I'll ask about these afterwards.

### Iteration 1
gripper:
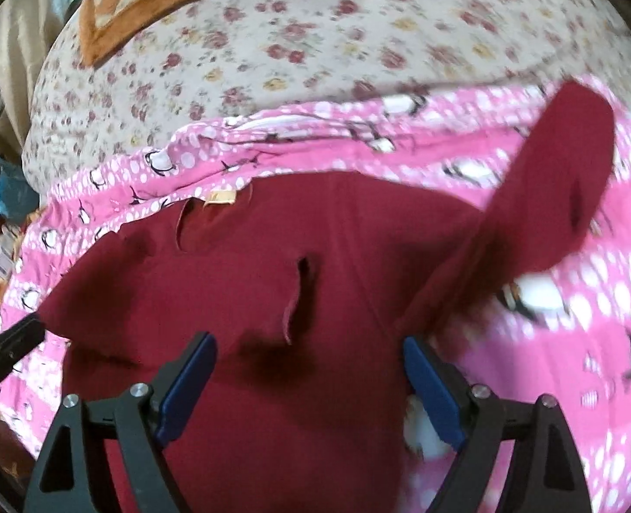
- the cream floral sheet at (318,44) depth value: 24 centimeters
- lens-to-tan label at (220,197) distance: 29 centimeters

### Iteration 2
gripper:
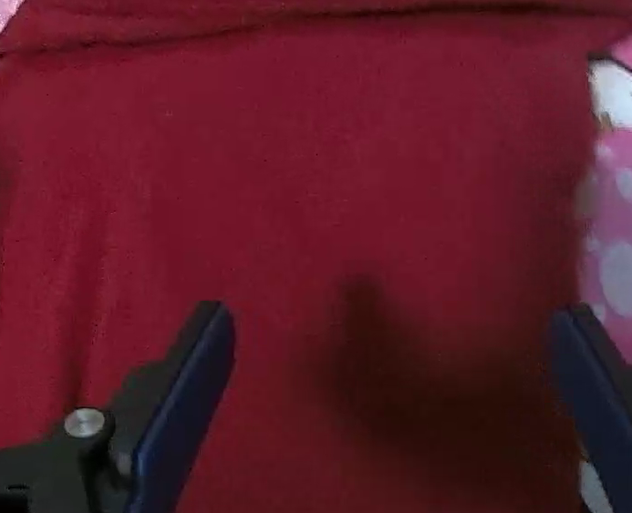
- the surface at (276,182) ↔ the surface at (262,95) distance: 5 centimeters
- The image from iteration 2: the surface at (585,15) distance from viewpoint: 19 centimeters
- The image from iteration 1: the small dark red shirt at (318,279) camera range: 17 centimeters
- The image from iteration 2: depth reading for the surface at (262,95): 23 centimeters
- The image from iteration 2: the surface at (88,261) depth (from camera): 23 centimeters
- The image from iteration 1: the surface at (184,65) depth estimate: 28 centimeters
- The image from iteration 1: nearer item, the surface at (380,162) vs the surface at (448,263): the surface at (448,263)
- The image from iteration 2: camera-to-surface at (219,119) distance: 23 centimeters
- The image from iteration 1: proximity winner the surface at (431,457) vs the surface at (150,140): the surface at (431,457)
